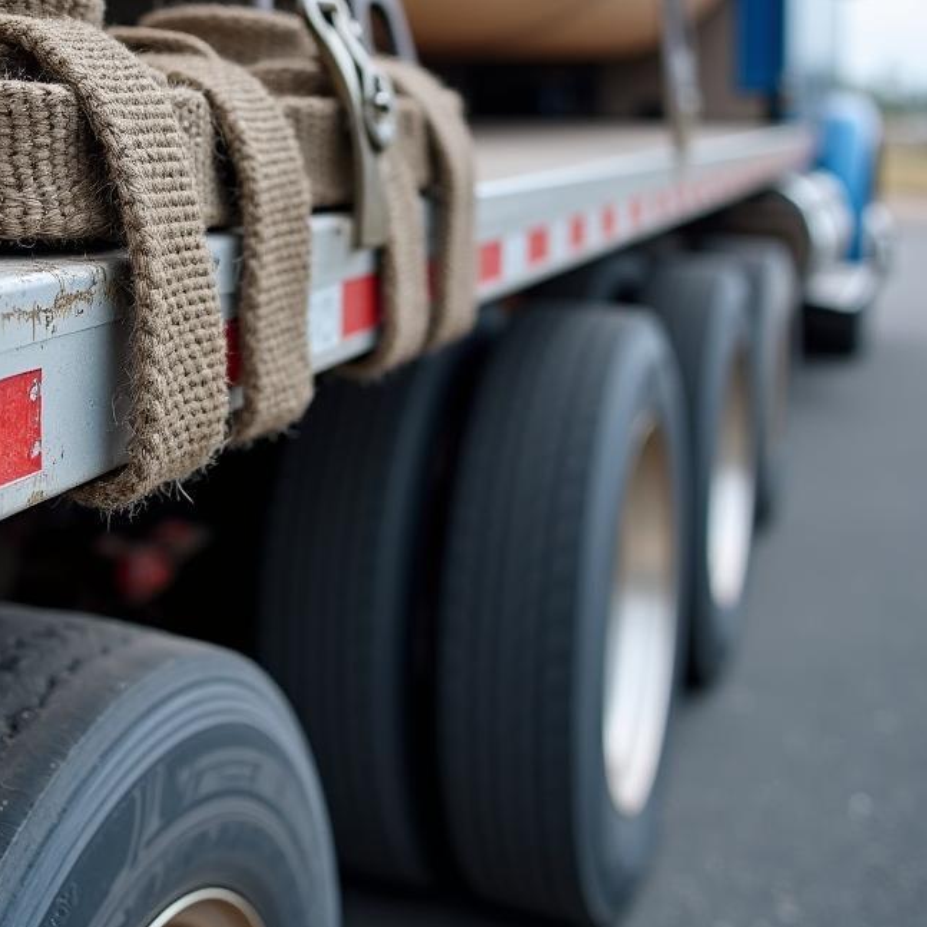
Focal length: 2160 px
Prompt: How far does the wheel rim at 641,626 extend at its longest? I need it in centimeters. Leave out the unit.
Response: 65

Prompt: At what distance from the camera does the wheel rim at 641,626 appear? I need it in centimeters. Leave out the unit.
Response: 363

